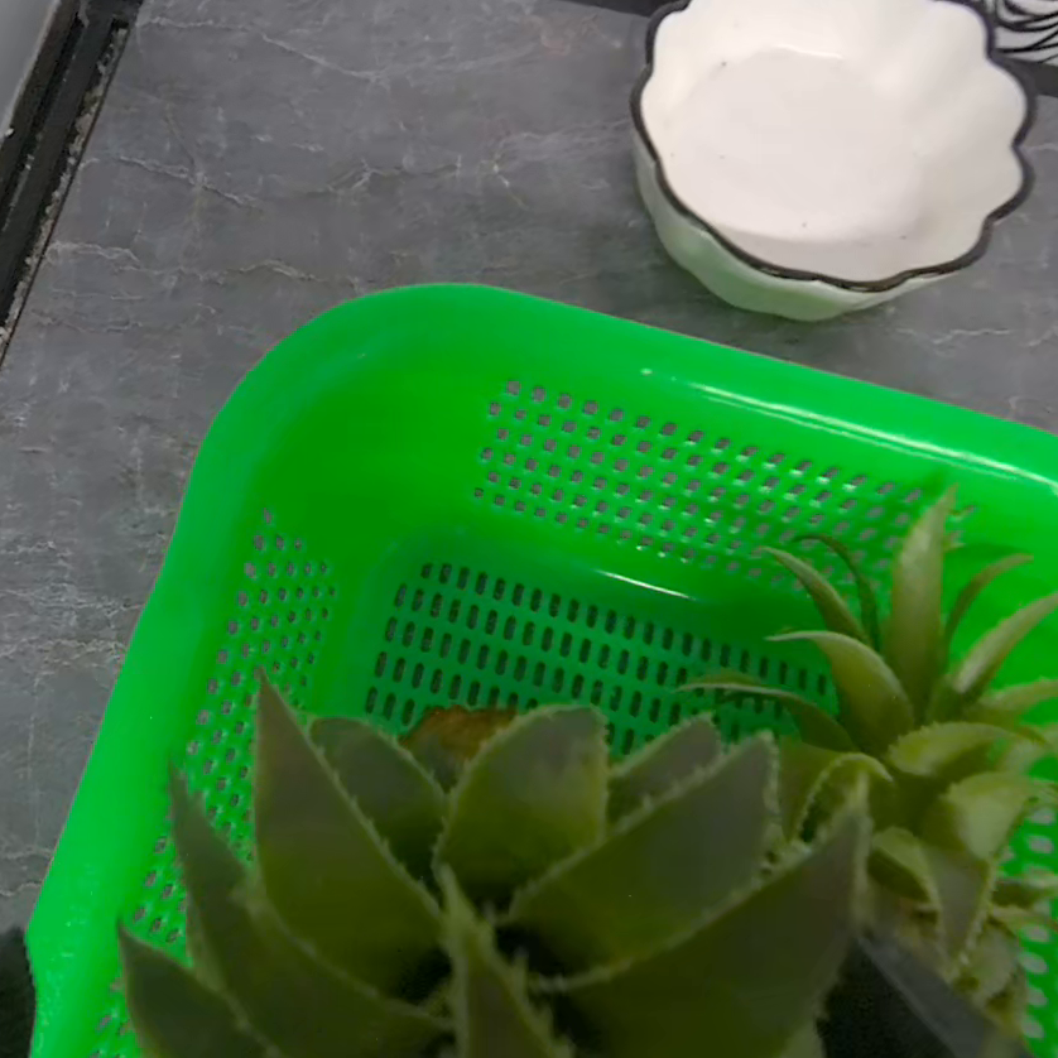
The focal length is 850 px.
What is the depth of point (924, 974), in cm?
8.3
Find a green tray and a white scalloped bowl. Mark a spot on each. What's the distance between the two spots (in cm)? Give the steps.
Green tray: pixel (490, 490), depth ≈ 27.1 cm
White scalloped bowl: pixel (827, 111), depth ≈ 34.0 cm
Gap in the image plane ≈ 20.1 cm
Depth gap = 34.0 − 27.1 = 6.9 cm
Total distance = √(gap in the image plane² + depth gap²) = √(20.1² + 6.9²) = 21.3 cm
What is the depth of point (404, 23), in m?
0.368
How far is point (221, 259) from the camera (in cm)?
33.8
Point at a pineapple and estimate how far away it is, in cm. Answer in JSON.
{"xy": [928, 737], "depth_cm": 19.3}
